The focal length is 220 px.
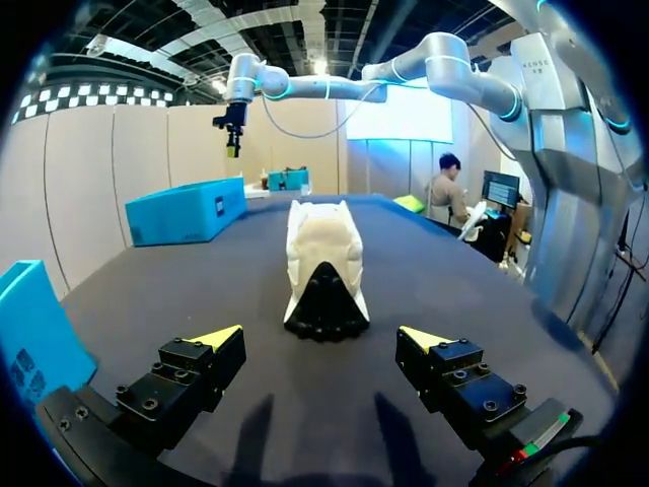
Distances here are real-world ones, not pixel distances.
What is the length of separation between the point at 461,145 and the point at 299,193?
77.02 inches

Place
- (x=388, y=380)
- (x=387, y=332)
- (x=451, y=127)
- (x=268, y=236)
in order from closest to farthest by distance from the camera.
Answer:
(x=388, y=380) → (x=387, y=332) → (x=268, y=236) → (x=451, y=127)

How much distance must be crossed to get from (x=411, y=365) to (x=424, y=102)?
2.085 meters

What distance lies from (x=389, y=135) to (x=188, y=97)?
4.324 metres

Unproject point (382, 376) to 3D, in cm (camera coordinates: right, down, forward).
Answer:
(5.3, 11.3, 16.0)

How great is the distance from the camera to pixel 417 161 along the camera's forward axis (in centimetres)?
205.9

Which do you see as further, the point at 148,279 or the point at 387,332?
the point at 148,279

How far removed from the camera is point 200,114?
1.979 meters

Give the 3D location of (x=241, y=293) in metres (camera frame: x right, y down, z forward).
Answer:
(-0.115, 0.065, 0.288)

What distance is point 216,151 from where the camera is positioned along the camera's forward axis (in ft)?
7.678

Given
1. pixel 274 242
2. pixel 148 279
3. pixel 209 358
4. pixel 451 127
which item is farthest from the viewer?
pixel 451 127

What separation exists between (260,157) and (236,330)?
2.680 m

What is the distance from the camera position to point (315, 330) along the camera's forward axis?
206 mm

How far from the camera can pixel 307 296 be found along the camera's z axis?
0.632 ft

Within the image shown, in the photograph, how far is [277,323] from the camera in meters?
0.233

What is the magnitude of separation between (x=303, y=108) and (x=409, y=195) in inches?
61.40

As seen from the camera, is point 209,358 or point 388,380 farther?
point 388,380

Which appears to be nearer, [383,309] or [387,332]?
[387,332]

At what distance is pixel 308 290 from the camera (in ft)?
0.622

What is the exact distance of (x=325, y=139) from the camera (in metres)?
2.216

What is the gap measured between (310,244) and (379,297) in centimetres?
14.0

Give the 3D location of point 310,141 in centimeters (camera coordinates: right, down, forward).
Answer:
(-13.4, -122.8, 224.9)

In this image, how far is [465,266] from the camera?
340 millimetres
